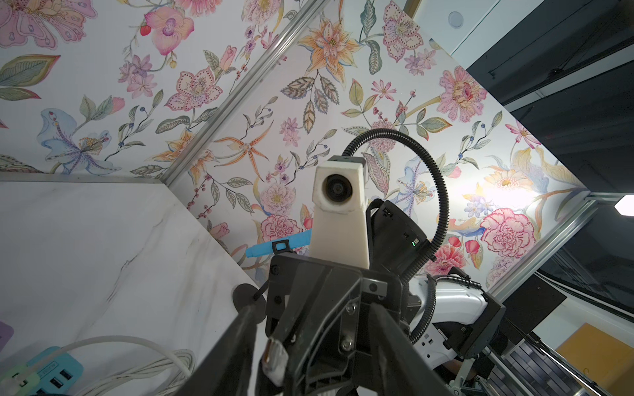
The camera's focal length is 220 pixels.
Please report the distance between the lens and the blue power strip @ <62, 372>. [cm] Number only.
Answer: 25.1
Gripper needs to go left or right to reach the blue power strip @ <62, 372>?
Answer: left
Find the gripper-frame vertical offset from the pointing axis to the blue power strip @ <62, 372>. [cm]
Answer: down by 19.5
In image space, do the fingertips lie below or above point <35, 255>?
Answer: below
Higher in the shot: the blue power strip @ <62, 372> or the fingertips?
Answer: the fingertips
